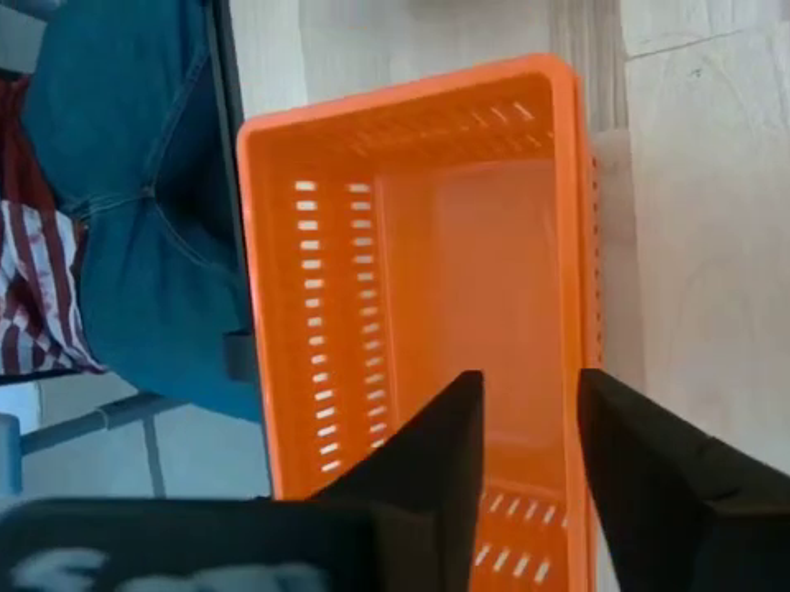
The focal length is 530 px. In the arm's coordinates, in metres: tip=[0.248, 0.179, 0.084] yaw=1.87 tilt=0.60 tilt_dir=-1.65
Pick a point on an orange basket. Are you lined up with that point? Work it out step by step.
Orange basket: pixel (418, 196)
Spot straight below the gripper: (590, 356)
Gap right in the picture ≈ -0.089 m
Gap up in the picture ≈ 0.044 m
Picture right, in the arm's axes = (cos(yaw), sin(yaw)) = (cos(1.87), sin(1.87)) = (-0.295, 0.956)
Picture up, in the arm's axes = (-sin(yaw), cos(yaw)) = (-0.956, -0.295)
Move = gap right × picture right + gap up × picture up = -0.089 × (-0.295, 0.956) + 0.044 × (-0.956, -0.295) = (-0.016, -0.098) m
Goal = tip + move = (0.248, 0.179) + (-0.016, -0.098) = (0.232, 0.081) m
Distance to move = √((-0.016)² + (-0.098)²) = 0.099 m
Lined up (within 0.02 m)? 0.099 ≥ 0.02, so no
